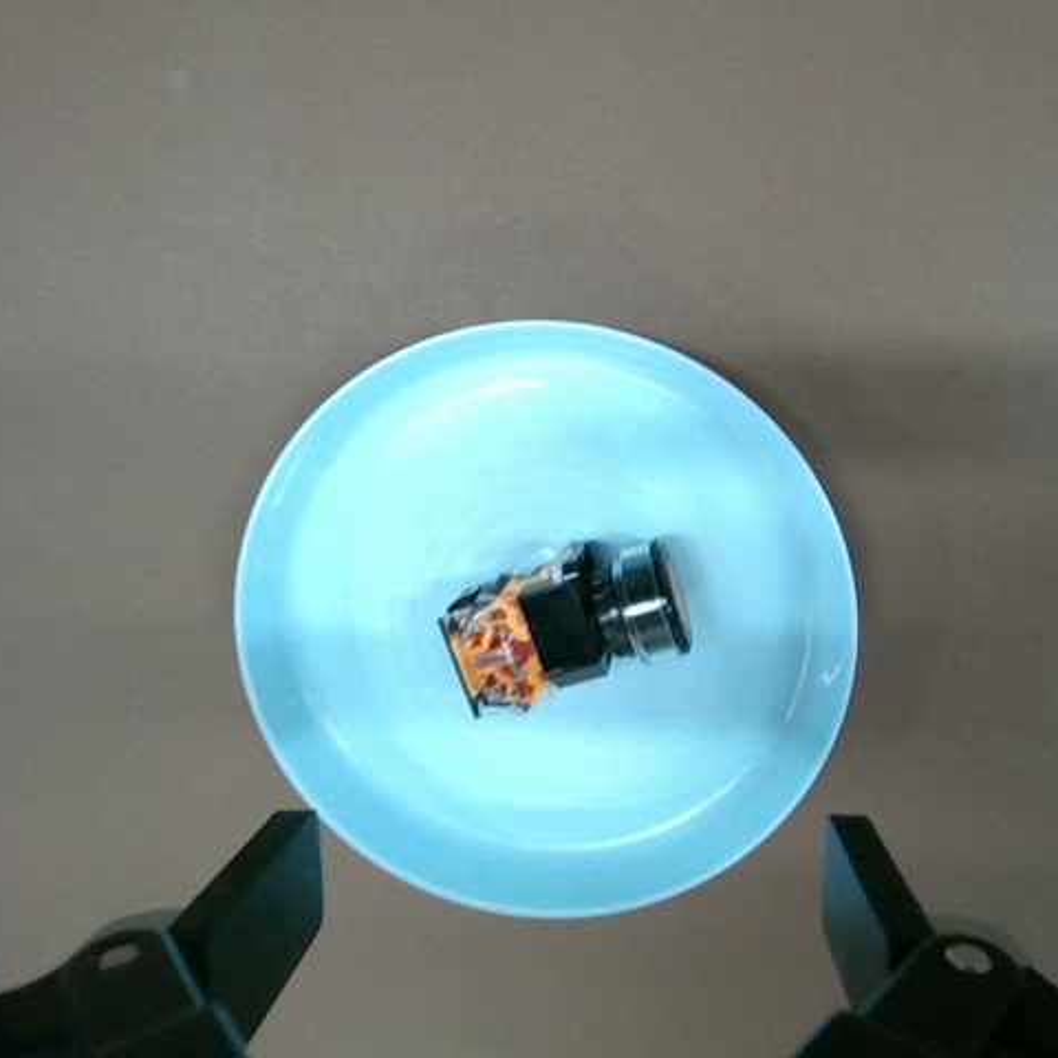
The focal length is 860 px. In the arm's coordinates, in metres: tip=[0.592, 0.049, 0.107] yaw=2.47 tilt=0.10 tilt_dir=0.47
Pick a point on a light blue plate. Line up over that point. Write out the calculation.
Light blue plate: pixel (499, 441)
Spot straight below the gripper: (608, 673)
Gap right in the image ≈ -0.031 m
Gap up in the image ≈ 0.074 m
Image right, in the arm's axes = (cos(yaw), sin(yaw)) = (cos(2.47), sin(2.47)) = (-0.783, 0.622)
Image up, in the arm's axes = (-sin(yaw), cos(yaw)) = (-0.622, -0.783)
Move = gap right × image right + gap up × image up = -0.031 × (-0.783, 0.622) + 0.074 × (-0.622, -0.783) = (-0.022, -0.077) m
Goal = tip + move = (0.592, 0.049) + (-0.022, -0.077) = (0.570, -0.028) m
Length of the move = √((-0.022)² + (-0.077)²) = 0.080 m
Lined up before moving (within 0.02 m)? 0.080 ≥ 0.02, so no
